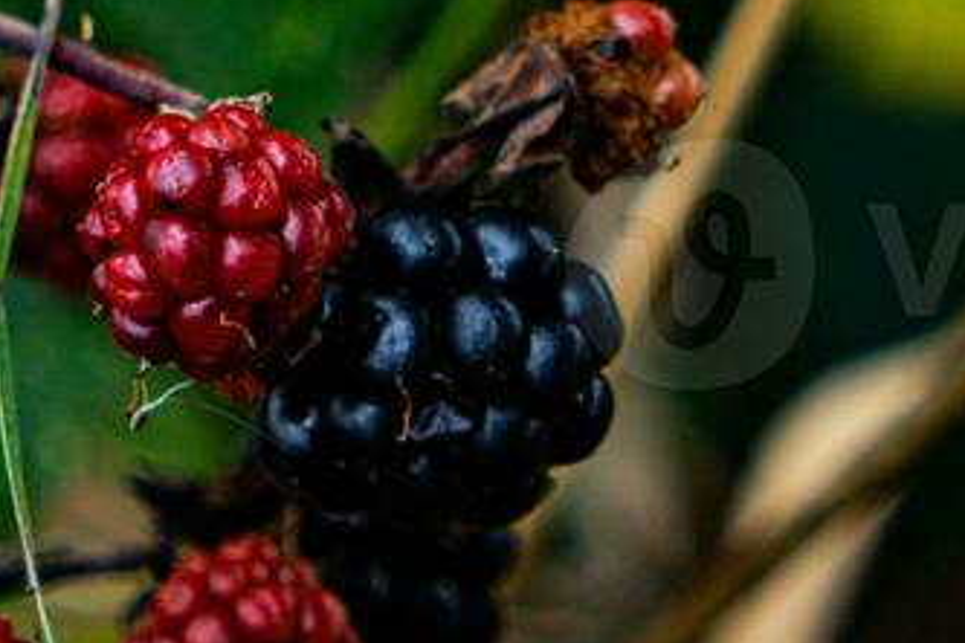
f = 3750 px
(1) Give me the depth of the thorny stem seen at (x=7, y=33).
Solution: 20.0 cm
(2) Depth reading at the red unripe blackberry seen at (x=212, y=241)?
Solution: 18.9 cm
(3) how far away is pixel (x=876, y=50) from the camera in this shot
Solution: 35.9 cm
